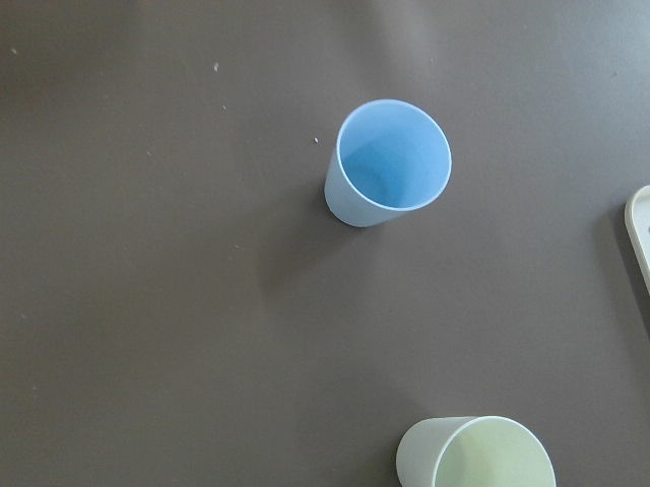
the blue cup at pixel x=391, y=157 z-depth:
14 inches.
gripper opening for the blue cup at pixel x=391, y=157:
3 inches.
